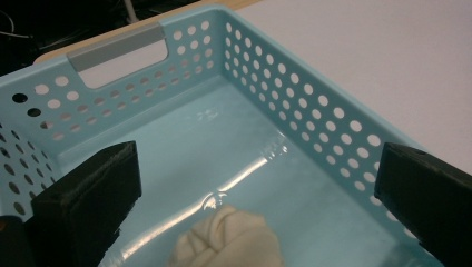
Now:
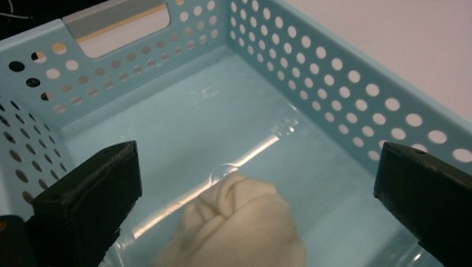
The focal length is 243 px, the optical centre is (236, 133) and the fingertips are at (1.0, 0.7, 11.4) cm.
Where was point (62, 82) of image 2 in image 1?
[62, 112]
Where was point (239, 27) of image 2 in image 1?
[233, 60]
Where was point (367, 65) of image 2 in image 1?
[349, 103]
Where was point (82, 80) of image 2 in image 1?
[81, 109]
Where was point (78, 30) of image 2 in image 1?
[80, 64]
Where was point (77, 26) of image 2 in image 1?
[80, 60]
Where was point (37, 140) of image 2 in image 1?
[34, 169]
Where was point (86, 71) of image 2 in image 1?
[85, 101]
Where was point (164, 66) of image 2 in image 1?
[161, 94]
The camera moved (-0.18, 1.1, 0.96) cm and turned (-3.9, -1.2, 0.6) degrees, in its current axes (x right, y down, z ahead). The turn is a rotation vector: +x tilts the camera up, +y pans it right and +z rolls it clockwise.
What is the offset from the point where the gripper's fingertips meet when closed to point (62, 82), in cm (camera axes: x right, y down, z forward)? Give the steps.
In image 1: (62, 112)
Lens distortion: small
Without the rotation = (62, 112) rotated by (3.9, 1.2, -0.6) degrees = (68, 97)
Parallax in y = 97 − 82 = 15 px
Pixels from centre = 97 − 133 = -36 px
Depth = (focal length × move down − pixels from centre × move ahead) ÷ parallax = (243 × 1.1 − (-36) × 0.96) ÷ 15 = (267.3 − (-34.56)) ÷ 15 = 301.86 ÷ 15 = 20.1 cm
Right of the camera = (x − centre x) × depth ÷ focal length = (62 − 236) × 20.1 ÷ 243 = -14.4 cm
Down from the camera = (y − centre y) × depth ÷ focal length = (82 − 133) × 20.1 ÷ 243 = -4.2 cm
From the fingertips = (right, down, depth) − fingertips = (-14.4, -4.2, 20.1) − (1.0, 0.7, 11.4) = (-15.4, -4.9, 8.7) cm
Between the fingers? no
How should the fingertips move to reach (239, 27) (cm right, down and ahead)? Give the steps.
In image 1: (233, 60)
Lens distortion: small
Without the rotation = (233, 60) rotated by (3.9, 1.2, -0.6) degrees = (237, 42)
Parallax in y = 42 − 27 = 15 px
Pixels from centre = 42 − 133 = -91 px
Depth = (focal length × move down − pixels from centre × move ahead) ÷ parallax = (243 × 1.1 − (-91) × 0.96) ÷ 15 = (267.3 − (-87.36)) ÷ 15 = 354.66 ÷ 15 = 23.6 cm
Right of the camera ≈ 0.4 cm
Down from the camera ≈ -10.4 cm
From the fingertips = (right, down, depth) − fingertips = (0.4, -10.4, 23.6) − (1.0, 0.7, 11.4) = (-0.6, -11.1, 12.2) cm
Between the fingers? no
